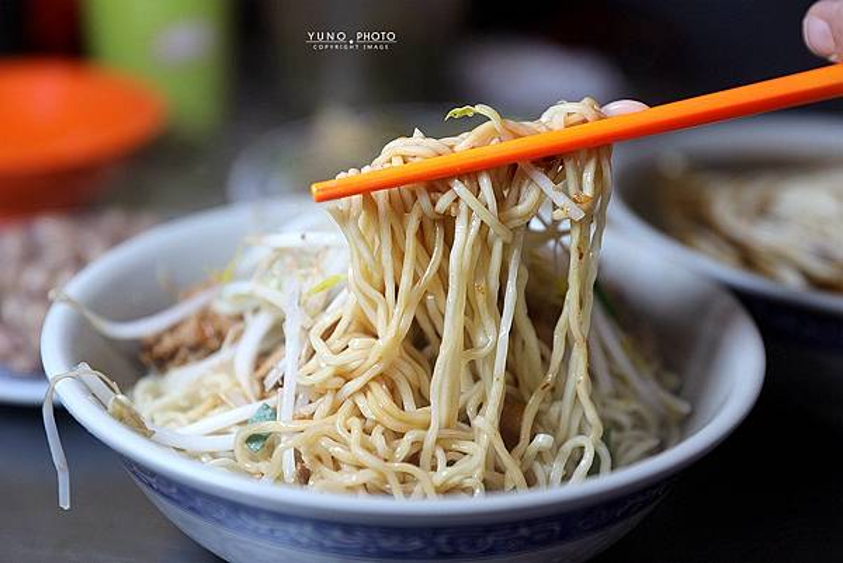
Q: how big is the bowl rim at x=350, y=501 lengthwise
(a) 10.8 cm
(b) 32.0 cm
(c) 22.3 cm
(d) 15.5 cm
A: d
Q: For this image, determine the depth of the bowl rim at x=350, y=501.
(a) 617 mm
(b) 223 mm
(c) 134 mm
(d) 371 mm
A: d
